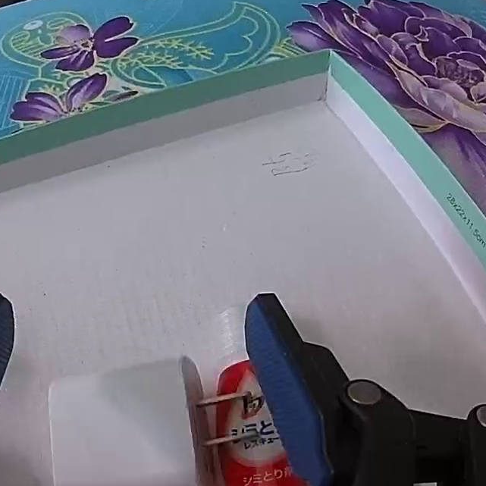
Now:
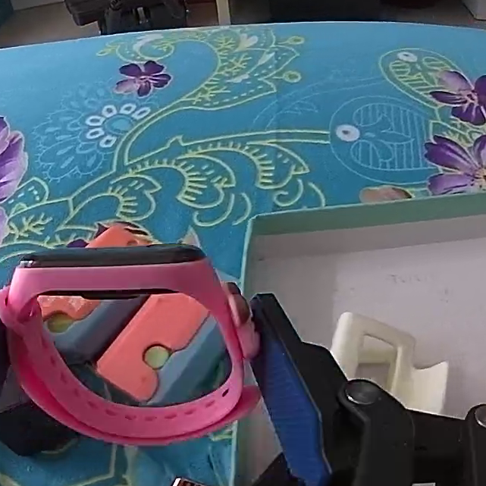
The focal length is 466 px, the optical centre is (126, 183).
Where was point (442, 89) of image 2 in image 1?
[55, 46]
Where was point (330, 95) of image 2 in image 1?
out of view
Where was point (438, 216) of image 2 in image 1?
out of view
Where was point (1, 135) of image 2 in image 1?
out of view
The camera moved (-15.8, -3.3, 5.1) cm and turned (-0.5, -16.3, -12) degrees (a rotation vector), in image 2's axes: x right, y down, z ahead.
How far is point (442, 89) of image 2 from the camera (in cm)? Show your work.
Same point in image 1: (55, 46)
Lens distortion: too large to triangulate
Depth by eye ≈ 26.4 cm
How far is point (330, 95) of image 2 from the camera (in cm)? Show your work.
Same point in image 1: out of view, so can't triangulate
Depth by eye ≈ 28.7 cm
